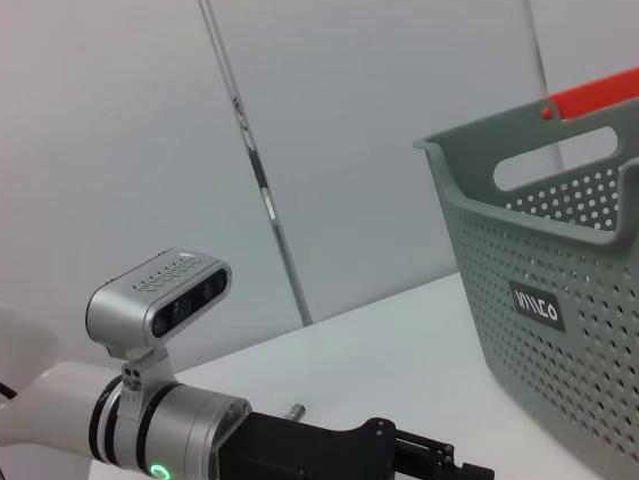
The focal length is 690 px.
Q1. Can you tell how far the spot at (248,341) is from the camera? A rough figure will do.
A1. Roughly 810mm.

Q2. Work out how far the spot at (411,416) is from the camera's viewpoint. A rough figure will do.
A2. Roughly 532mm.

Q3. Measured from the camera, is the spot at (422,253) farther than the spot at (15,436)? Reply YES or NO.
A3. YES.

Q4. nearer the camera? the spot at (522,231) or the spot at (204,168)
A4. The spot at (522,231).

Q5. distance camera the spot at (338,341)
A rough figure will do.
A5. Roughly 727mm.

Q6. How far is the spot at (338,341) located from the spot at (522,231)? A rough figure will do.
A6. Roughly 386mm.

Q7. Give an estimate of the distance between the spot at (204,168) and the spot at (411,416). A rough figure will do.
A7. Roughly 373mm.

